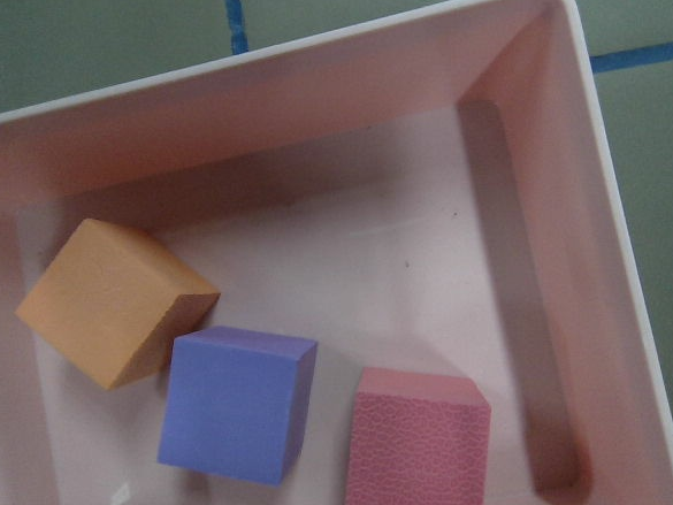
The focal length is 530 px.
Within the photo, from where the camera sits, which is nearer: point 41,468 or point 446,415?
point 446,415

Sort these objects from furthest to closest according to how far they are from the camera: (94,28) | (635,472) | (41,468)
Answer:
(94,28) → (41,468) → (635,472)

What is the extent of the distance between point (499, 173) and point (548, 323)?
8.9 cm

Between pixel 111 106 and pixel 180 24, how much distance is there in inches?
4.97

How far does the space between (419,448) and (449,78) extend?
0.18m

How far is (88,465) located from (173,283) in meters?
0.14

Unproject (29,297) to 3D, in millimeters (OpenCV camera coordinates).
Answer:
(-152, 22, 265)

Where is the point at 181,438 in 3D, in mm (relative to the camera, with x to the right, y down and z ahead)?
(-74, 89, 253)

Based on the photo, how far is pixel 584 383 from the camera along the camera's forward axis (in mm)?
264

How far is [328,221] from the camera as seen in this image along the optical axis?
312 millimetres

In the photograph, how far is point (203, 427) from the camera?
252 millimetres

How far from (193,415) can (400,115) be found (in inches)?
7.77

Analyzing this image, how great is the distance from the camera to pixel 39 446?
1.036 feet

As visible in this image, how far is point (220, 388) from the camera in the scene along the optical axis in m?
0.25

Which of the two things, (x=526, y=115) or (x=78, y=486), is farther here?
(x=78, y=486)

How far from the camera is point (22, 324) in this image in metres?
0.32

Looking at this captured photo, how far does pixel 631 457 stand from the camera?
22.6 centimetres

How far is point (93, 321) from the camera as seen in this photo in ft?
0.85

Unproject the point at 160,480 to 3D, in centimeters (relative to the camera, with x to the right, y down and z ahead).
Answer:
(-10.4, 13.5, 31.4)

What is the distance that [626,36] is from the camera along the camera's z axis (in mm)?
301

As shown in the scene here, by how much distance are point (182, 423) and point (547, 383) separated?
0.637 feet

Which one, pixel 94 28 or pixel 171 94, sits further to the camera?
pixel 94 28

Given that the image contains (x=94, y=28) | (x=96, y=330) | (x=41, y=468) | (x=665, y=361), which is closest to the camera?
(x=96, y=330)
